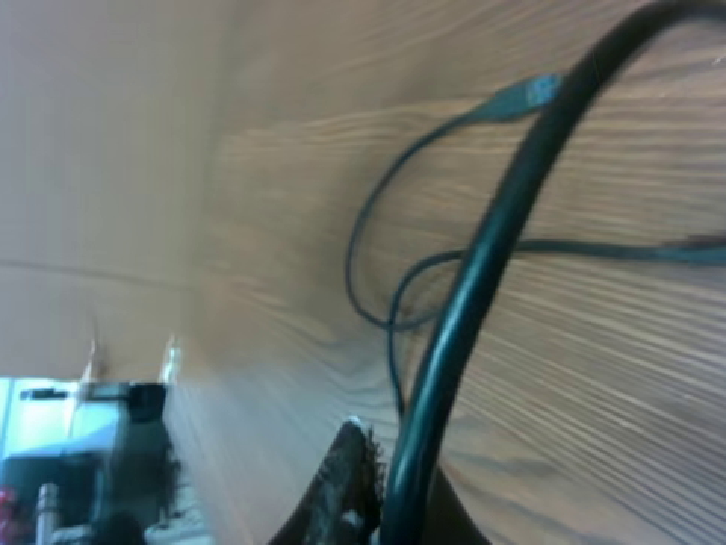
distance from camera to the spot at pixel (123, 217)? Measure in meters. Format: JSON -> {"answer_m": 0.693}
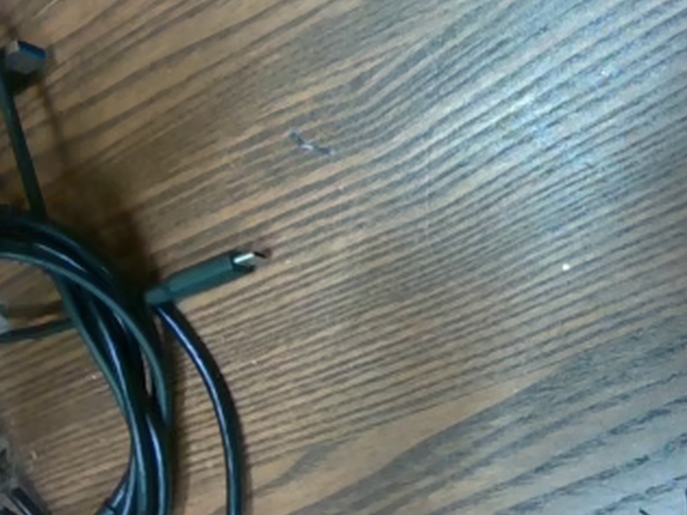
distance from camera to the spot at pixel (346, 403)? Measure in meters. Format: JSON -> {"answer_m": 0.207}
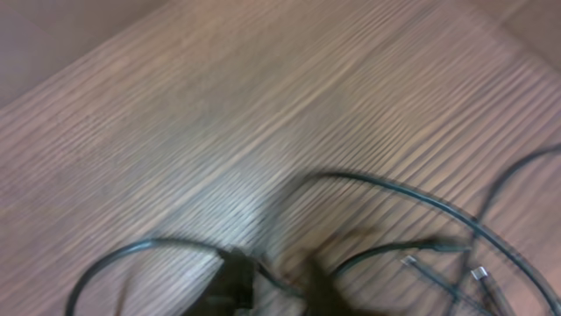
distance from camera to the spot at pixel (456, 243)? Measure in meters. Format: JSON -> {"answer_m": 0.210}
